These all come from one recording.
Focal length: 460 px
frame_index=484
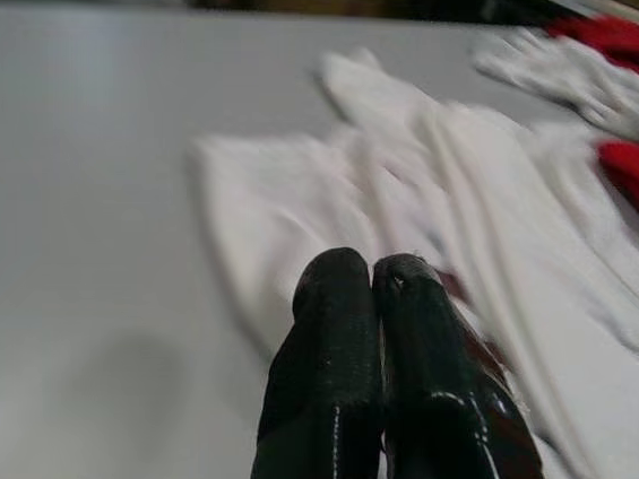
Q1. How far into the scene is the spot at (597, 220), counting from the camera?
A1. 29.1 cm

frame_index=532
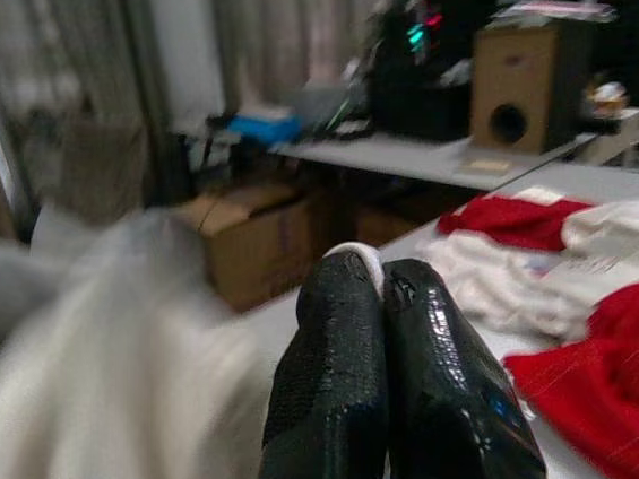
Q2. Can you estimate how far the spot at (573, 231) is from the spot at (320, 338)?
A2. 72.1 cm

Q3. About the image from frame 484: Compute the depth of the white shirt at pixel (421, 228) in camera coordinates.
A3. 23.8 cm

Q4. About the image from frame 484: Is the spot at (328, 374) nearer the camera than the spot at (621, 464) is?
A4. yes

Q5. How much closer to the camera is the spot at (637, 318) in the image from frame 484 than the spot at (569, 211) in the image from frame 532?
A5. 49.2 cm

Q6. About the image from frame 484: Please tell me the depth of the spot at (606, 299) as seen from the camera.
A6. 23.6 cm

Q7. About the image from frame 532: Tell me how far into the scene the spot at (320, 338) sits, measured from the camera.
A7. 6.5 cm

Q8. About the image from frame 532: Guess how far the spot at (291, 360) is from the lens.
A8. 6.5 cm

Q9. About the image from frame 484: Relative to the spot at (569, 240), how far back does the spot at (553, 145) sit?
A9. 10.9 cm

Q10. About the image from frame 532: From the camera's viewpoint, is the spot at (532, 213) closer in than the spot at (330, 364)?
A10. no

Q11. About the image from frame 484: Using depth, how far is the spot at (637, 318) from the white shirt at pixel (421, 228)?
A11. 12.2 cm

